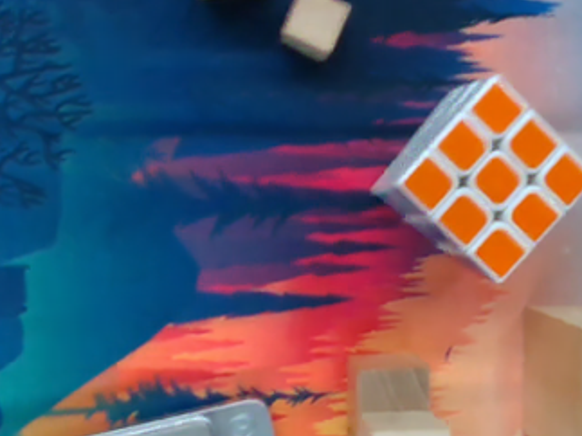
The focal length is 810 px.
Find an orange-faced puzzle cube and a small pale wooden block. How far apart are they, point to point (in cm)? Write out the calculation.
Orange-faced puzzle cube: at (483, 181), depth ~ 29.6 cm
Small pale wooden block: at (319, 11), depth ~ 31.6 cm
Gap across the image ~ 9.1 cm
Depth gap = 31.6 - 29.6 = 2.0 cm
Total distance = sqrt(gap across the image**2 + depth gap**2) = sqrt(9.1**2 + 2.0**2) = 9.3 cm
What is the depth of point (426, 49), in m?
0.344
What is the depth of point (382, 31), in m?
0.340
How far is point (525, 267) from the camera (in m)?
0.360
